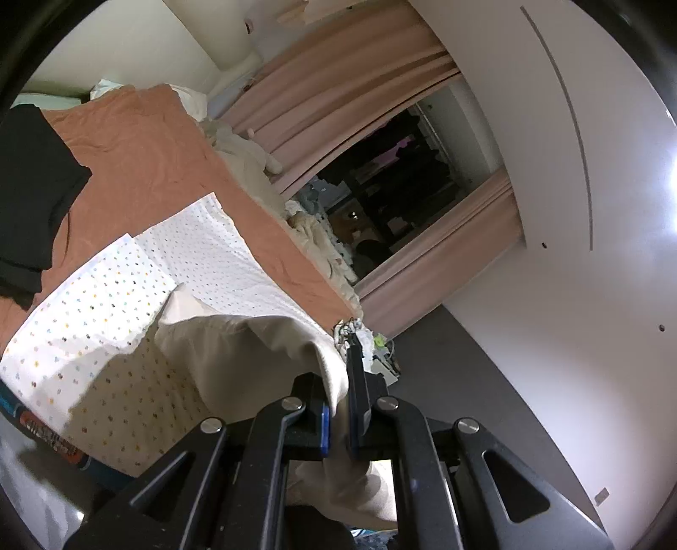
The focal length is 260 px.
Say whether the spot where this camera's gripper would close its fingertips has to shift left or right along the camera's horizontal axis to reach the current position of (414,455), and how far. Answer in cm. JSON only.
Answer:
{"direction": "right", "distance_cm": 2.0}

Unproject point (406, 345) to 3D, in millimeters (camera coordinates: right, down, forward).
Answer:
(674, 579, 2421)

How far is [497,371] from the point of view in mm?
1659

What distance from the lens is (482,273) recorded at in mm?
2432

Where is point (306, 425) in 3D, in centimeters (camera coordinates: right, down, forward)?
(-1.0, 4.5, 7.5)

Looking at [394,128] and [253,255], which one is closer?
[253,255]

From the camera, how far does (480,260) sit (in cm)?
227.6

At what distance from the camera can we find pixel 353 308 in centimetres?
147.8

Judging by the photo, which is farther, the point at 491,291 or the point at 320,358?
the point at 491,291

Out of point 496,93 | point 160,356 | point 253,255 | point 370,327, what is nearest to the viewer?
point 160,356

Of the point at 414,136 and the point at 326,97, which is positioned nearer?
the point at 326,97

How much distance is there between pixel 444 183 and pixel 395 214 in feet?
2.144

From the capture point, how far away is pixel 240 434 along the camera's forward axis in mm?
68

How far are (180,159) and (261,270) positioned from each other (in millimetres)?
556

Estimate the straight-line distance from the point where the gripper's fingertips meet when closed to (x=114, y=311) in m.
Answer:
0.403

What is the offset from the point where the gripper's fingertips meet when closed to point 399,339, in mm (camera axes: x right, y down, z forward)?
(628, 503, 2406)

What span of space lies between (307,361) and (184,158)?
957 millimetres

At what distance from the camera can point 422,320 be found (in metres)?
2.531

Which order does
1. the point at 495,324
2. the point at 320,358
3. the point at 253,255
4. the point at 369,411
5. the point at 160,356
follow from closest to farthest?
the point at 369,411, the point at 320,358, the point at 160,356, the point at 253,255, the point at 495,324

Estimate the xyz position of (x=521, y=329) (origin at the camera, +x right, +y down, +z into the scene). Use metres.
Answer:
(1.537, 0.368, 1.760)

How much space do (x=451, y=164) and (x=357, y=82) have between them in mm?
1586

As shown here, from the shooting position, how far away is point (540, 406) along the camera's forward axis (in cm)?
126.2

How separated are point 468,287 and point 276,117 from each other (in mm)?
2316

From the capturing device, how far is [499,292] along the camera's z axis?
2.144m

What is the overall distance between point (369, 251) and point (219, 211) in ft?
6.375

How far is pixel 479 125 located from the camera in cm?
178.0

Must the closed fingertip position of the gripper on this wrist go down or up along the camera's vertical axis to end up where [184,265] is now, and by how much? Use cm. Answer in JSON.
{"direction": "up", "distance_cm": 8.6}
